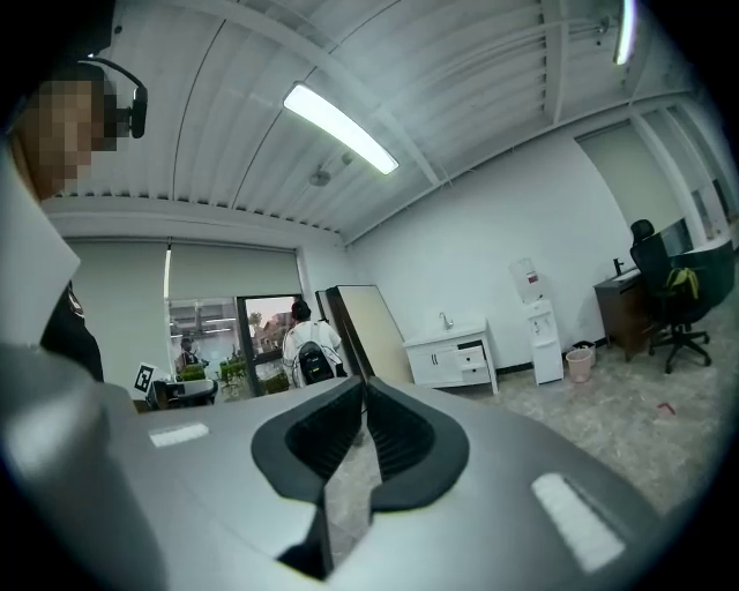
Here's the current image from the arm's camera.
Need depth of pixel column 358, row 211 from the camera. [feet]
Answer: around 9.3 feet
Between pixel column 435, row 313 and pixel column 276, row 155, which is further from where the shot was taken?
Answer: pixel column 435, row 313
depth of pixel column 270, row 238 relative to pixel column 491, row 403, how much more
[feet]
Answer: around 3.0 feet
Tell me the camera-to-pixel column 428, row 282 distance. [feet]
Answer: around 8.4 feet
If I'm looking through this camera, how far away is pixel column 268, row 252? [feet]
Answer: around 8.0 feet
